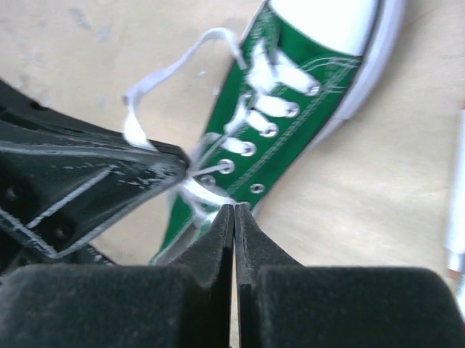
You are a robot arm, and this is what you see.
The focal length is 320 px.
If the arm reached for the image centre instead of the green canvas sneaker, which way would it need to shift to reach the green canvas sneaker, left or right?
right
Would pushing the green canvas sneaker toward the gripper mean moving it leftward in the camera's view?
yes
